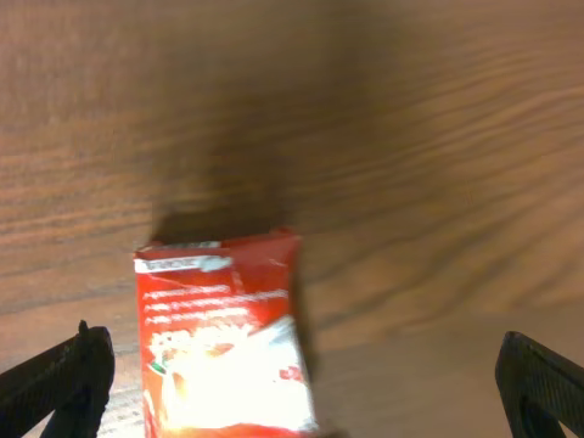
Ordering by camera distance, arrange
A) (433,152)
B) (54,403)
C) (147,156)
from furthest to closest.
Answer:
(433,152), (147,156), (54,403)

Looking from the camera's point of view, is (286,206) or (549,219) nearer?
(286,206)

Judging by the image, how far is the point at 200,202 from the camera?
0.647ft

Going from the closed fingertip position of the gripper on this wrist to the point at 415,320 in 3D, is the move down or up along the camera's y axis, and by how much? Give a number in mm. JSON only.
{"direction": "down", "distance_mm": 20}

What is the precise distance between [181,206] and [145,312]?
0.06m

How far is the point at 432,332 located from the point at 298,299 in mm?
75

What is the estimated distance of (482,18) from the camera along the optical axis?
0.23m

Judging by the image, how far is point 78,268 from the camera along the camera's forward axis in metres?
0.19

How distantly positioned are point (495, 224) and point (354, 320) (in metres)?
0.10

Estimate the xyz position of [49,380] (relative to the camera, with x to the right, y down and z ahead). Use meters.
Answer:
(-0.046, 0.031, 0.077)

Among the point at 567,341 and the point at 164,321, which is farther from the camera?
the point at 567,341

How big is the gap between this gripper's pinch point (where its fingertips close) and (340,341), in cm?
11.3

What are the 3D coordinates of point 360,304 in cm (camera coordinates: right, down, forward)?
(3.6, 4.5, 20.5)

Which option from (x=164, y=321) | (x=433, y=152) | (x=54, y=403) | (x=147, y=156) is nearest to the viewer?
(x=54, y=403)

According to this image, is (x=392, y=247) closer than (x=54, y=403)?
No

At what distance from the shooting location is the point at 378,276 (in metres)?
0.21

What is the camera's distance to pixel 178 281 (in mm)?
158

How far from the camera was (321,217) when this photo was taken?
0.20 m

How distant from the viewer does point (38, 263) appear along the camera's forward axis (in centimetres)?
18.5

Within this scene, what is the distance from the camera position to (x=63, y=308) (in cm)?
18.5

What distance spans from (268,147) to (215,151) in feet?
0.09

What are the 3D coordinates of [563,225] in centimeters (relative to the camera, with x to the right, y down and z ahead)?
(16.0, 0.4, 22.5)

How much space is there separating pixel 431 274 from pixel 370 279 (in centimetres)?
3.5

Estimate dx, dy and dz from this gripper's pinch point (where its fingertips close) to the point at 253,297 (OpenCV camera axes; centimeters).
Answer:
(-1.8, -0.3, 6.5)

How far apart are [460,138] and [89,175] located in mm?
196

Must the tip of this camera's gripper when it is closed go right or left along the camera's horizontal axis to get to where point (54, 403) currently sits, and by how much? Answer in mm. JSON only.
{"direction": "left", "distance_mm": 49}

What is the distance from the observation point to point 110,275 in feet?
0.62
